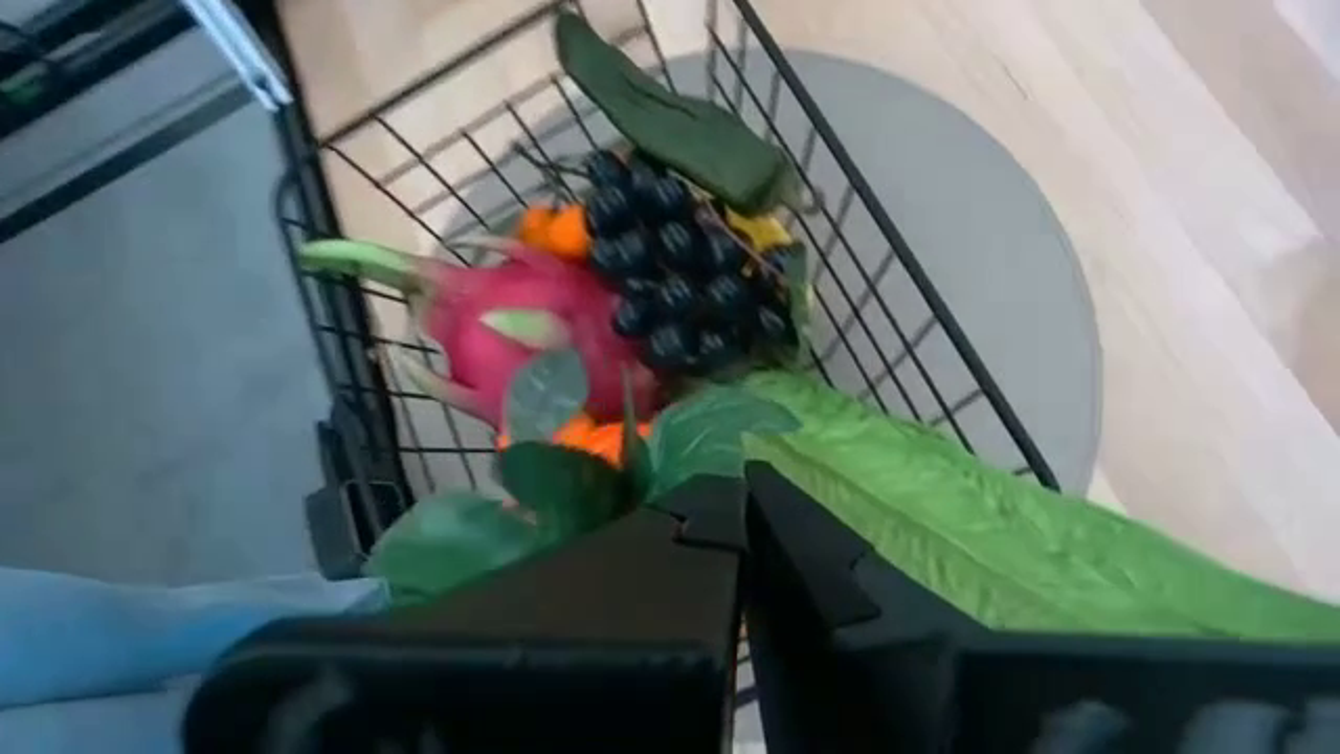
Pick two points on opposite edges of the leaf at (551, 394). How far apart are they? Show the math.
Physical span ≈ 3.2 cm
Endpoints: (507, 394), (587, 394)
Apparent span = 587 - 507 = 80 px
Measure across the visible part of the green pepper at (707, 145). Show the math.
Physical span ≈ 12.2 cm
Endpoints: (557, 49), (791, 199)
Apparent span = sqrt((791 - 557)^2 + (199 - 49)^2) = 278 px
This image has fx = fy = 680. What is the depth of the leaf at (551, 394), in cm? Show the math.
Depth = focal length * physical span / apparent span = 680 * 3.2 / 80 = 27.2 cm
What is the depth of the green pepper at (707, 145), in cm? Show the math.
Depth = focal length * physical span / apparent span = 680 * 12.2 / 278 = 29.8 cm
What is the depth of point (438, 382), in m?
0.299
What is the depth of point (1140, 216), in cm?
33.4
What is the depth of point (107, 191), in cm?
168.7
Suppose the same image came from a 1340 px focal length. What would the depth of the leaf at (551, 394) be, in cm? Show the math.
Depth = focal length * physical span / apparent span = 1340 * 3.2 / 80 = 53.6 cm
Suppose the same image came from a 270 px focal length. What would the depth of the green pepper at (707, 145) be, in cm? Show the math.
Depth = focal length * physical span / apparent span = 270 * 12.2 / 278 = 11.8 cm
